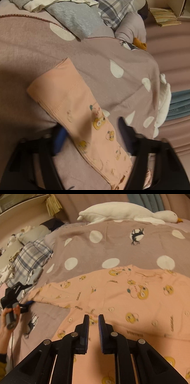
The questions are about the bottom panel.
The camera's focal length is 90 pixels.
Query: Guess how far the dotted bed cover at pixel (108,242) is from the lens. In cm, please. A rough figure will do. Format: JSON
Result: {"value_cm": 38}
Query: How distant is the dotted bed cover at pixel (108,242) from the sleeve at pixel (58,292), in cm? A rough figure will do. Format: JSON
Result: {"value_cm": 31}
Query: How far is it from the surface at (78,309) over to the surface at (84,363), in cm? A rough figure will do. Format: JSON
Result: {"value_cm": 13}
Query: Which sits further from the lens, the sleeve at pixel (58,292) or the surface at (84,363)? Format: JSON
Result: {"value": "sleeve at pixel (58,292)"}
Query: Can you tell how far the surface at (81,228) is from the camera, in cm? A rough figure will do. Format: JSON
Result: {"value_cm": 41}
Query: Camera distance of the surface at (137,224), in cm? A rough figure will do. Format: JSON
Result: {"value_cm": 32}
